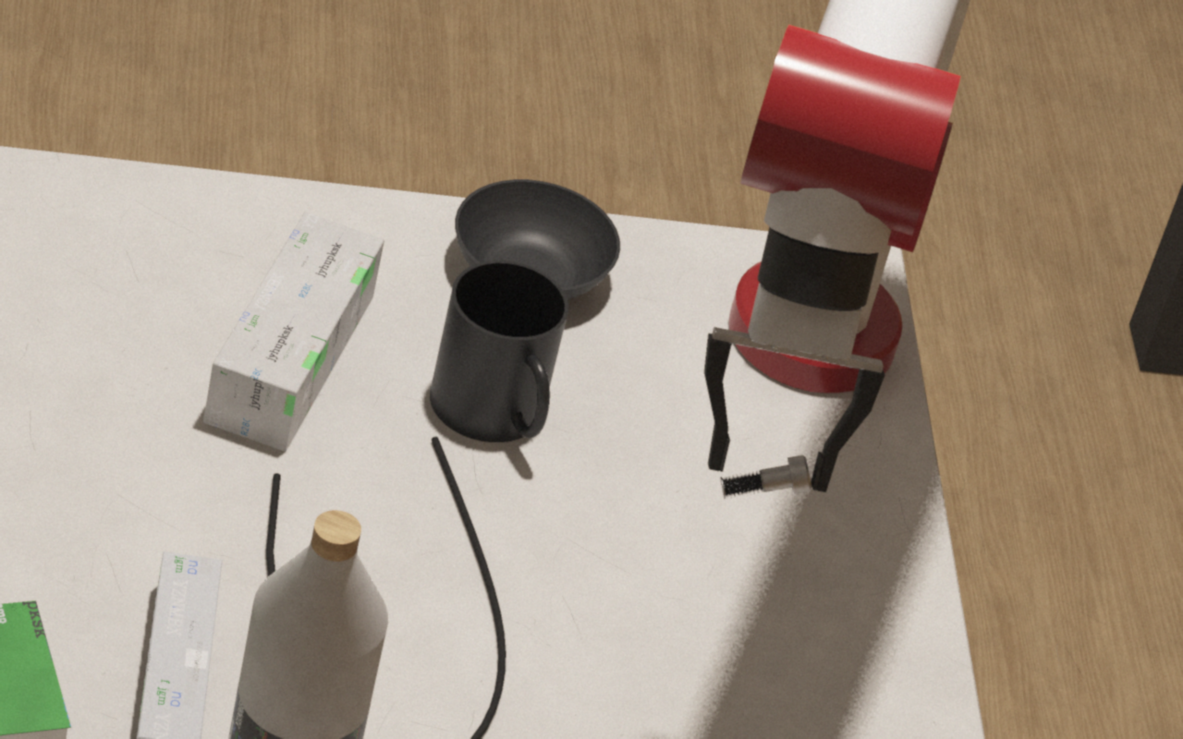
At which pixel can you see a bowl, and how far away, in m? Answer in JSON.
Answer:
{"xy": [539, 232], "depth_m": 3.072}

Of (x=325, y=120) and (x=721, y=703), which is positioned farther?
(x=325, y=120)

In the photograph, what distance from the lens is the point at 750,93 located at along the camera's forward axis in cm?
453.7

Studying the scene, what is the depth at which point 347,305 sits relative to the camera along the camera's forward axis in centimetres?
288.1

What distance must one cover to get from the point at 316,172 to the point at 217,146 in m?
0.12

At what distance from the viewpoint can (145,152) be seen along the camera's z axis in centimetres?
424.2

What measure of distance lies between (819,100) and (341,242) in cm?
68.8

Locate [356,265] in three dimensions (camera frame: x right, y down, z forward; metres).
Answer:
(-0.184, -0.081, 2.916)

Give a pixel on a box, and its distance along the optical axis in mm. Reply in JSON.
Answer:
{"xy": [293, 332], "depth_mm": 2846}

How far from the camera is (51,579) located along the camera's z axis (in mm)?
2696

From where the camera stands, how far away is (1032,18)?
15.638ft

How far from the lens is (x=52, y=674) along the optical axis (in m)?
2.58

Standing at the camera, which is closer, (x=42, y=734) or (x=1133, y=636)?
(x=42, y=734)

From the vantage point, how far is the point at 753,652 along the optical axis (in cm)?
277.5

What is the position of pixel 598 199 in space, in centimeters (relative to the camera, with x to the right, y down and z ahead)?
(0.8, -19.7, 433.2)

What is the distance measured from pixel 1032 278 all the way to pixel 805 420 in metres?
1.45

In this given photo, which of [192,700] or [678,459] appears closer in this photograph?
[192,700]

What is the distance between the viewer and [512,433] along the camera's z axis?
9.478ft

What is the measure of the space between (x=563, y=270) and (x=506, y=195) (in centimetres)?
7.9
